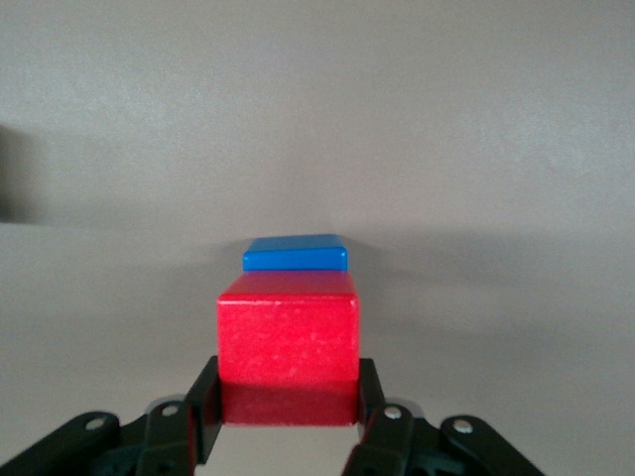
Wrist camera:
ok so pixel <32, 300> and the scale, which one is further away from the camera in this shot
I don't see the scale anywhere in the frame.
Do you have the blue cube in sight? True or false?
True.
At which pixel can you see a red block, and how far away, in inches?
<289, 338>, 5.4 inches
